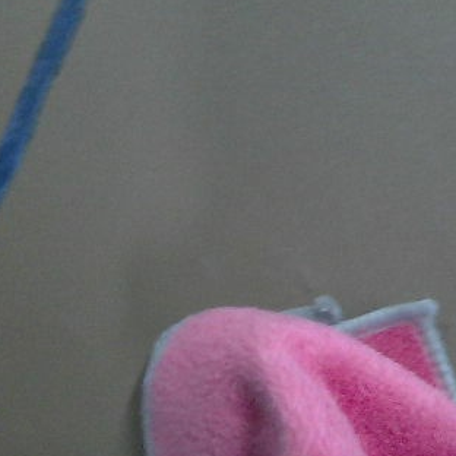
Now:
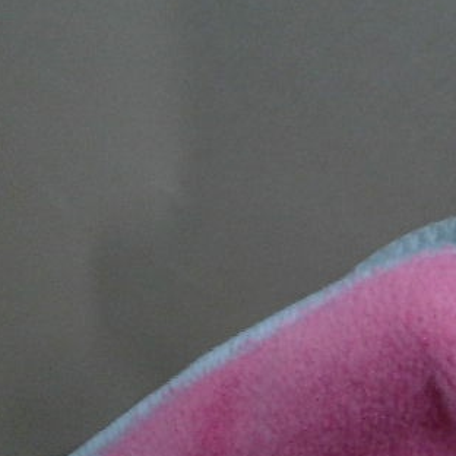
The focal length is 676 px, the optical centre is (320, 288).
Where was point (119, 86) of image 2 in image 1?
[274, 188]
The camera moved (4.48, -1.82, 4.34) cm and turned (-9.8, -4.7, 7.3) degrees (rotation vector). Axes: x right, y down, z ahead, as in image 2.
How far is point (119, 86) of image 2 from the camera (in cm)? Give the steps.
In image 1: (274, 188)
Lens distortion: small
With the camera's turn undone = (274, 188) rotated by (9.8, 4.7, -7.3) degrees = (308, 70)
Disparity in x = 308 - 119 = 189 px
Pixels from centre = 308 - 320 = -12 px
Depth = (focal length * move right - pixels from centre * move ahead) / disparity = (676 * 4.48 - (-12) * 4.34) / 189 = (3028.48 - (-52.08)) / 189 = 3080.56 / 189 = 16.3 cm
